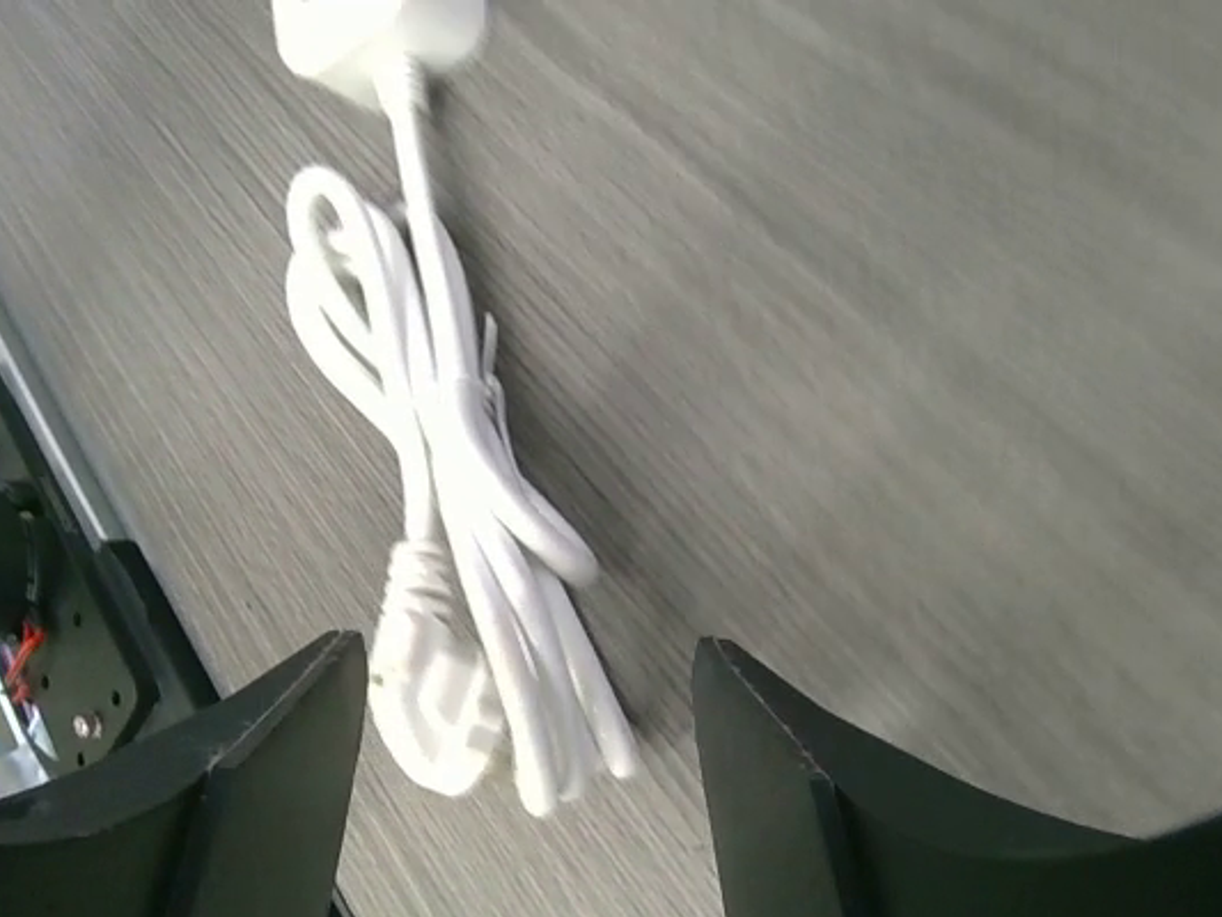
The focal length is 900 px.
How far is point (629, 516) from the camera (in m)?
0.216
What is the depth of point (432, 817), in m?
0.258
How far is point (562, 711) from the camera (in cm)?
19.5
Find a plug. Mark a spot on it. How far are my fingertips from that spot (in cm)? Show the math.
Where the fingertips would meet: pixel (525, 657), depth: about 14.9 cm
Plug: pixel (338, 44), depth: about 22.8 cm
Ahead = object depth - fingertip depth = 22.8 - 14.9 = 7.9 cm
Right of the fingertips: about -4.9 cm
Down from the fingertips: about -14.7 cm
Straight-line distance = sqrt(ahead^2 + right^2 + down^2) = sqrt(7.9^2 + (-4.9)^2 + (-14.7)^2) = 17.4 cm
